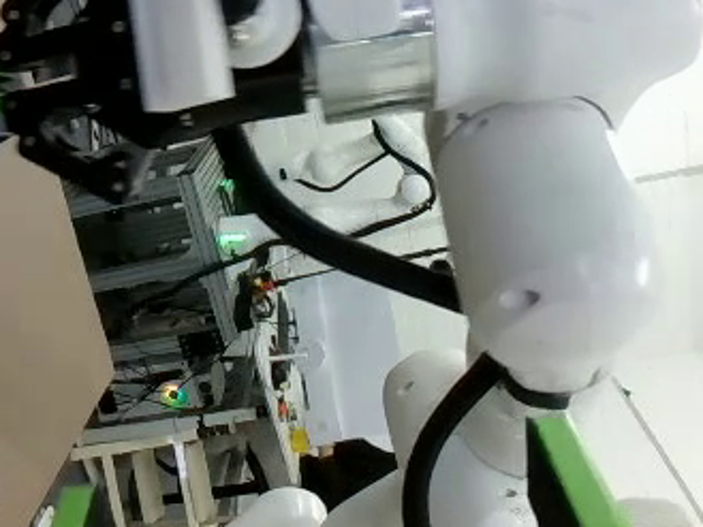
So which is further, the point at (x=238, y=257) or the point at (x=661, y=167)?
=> the point at (x=661, y=167)
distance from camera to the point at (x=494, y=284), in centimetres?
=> 34 cm
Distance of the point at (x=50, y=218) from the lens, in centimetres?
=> 82 cm
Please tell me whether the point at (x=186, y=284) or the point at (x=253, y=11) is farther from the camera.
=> the point at (x=186, y=284)
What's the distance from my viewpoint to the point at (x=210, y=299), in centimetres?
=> 232 cm
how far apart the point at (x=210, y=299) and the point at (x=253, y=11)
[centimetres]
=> 210 cm
